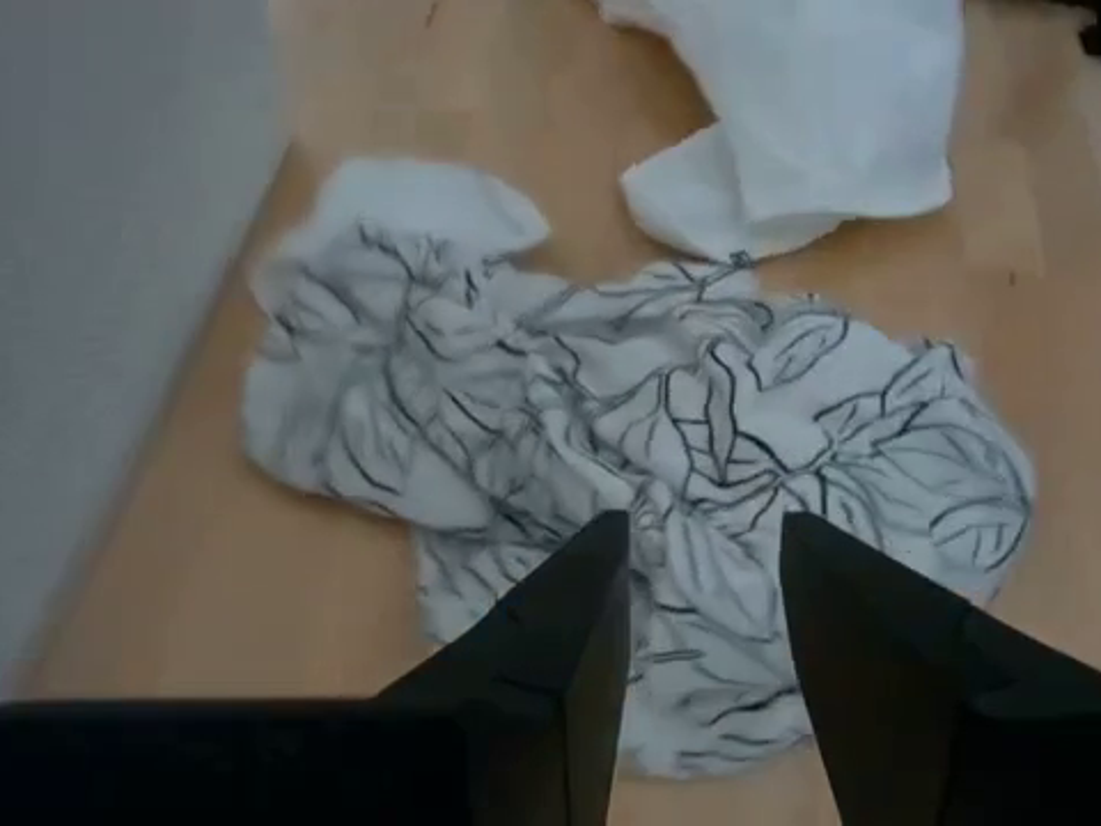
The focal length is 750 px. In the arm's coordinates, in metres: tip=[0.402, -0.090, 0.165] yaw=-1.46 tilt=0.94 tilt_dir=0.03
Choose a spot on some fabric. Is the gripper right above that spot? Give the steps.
Fabric: pixel (489, 400)
Spot straight below the gripper: (619, 748)
Gap right in the image ≈ -0.051 m
Gap up in the image ≈ 0.102 m
Image right, in the arm's axes = (cos(yaw), sin(yaw)) = (cos(-1.46), sin(-1.46)) = (0.111, -0.994)
Image up, in the arm's axes = (-sin(yaw), cos(yaw)) = (0.994, 0.111)
Move = gap right × image right + gap up × image up = -0.051 × (0.111, -0.994) + 0.102 × (0.994, 0.111) = (0.096, 0.062) m
Goal = tip + move = (0.402, -0.090) + (0.096, 0.062) = (0.498, -0.028) m
Length of the move = √(0.096² + 0.062²) = 0.114 m
Lined up (within 0.02 m)? 0.114 ≥ 0.02, so no
